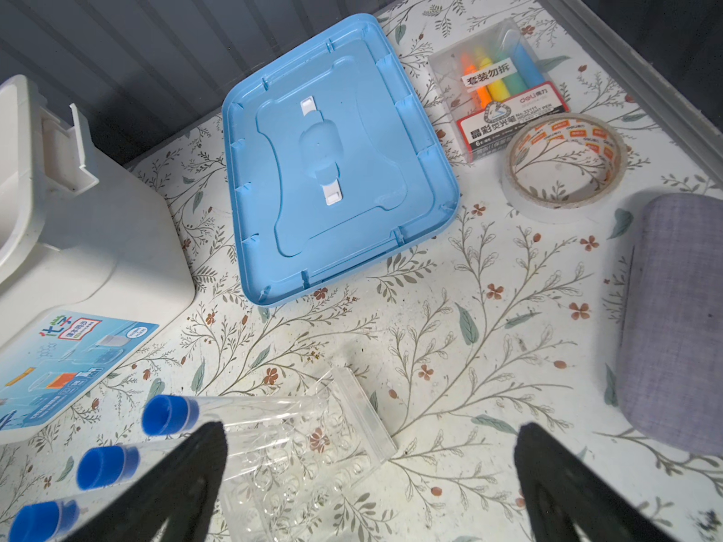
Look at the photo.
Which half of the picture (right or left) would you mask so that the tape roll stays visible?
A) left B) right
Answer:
A
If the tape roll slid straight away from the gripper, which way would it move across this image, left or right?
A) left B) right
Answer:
B
